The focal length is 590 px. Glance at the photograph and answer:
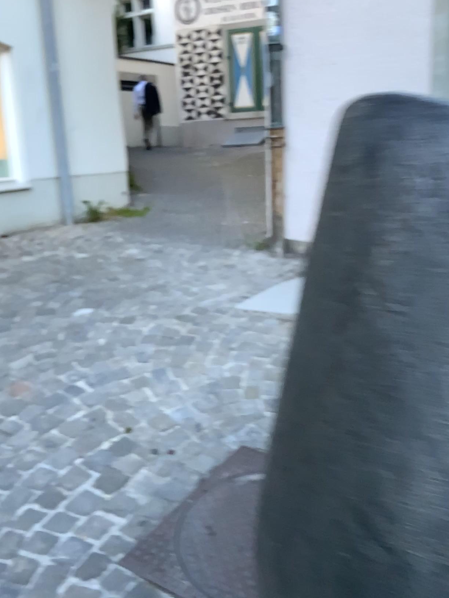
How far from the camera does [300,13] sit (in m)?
3.93

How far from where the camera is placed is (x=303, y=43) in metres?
3.97

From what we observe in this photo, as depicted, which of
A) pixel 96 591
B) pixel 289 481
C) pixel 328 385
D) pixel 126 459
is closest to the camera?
pixel 328 385

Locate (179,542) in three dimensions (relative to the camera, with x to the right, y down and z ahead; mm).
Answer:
(-129, 689, 1698)

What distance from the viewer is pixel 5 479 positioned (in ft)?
6.43

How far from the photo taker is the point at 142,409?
2.34 m

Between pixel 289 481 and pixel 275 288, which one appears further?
pixel 275 288

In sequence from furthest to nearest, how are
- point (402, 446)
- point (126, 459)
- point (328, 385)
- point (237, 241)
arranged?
point (237, 241), point (126, 459), point (328, 385), point (402, 446)

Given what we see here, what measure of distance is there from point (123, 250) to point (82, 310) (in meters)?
1.35

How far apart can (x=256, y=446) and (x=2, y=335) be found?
1.53 metres

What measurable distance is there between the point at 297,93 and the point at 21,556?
11.3 ft

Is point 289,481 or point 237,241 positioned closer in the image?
point 289,481

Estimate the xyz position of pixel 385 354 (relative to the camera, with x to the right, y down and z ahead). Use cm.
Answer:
(17, 6, 63)

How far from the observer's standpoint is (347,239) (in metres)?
0.68

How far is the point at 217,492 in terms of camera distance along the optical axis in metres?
1.91

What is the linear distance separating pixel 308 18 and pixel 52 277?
242cm

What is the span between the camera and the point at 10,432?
2.22 m

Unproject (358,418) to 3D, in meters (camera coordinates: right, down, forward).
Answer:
(0.15, 0.13, 0.65)

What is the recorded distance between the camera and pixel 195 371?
2.61 metres

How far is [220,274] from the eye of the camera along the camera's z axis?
3.83 meters

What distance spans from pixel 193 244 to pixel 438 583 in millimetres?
4162

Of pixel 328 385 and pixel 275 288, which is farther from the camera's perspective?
pixel 275 288

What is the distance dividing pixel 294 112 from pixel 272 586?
3827 mm
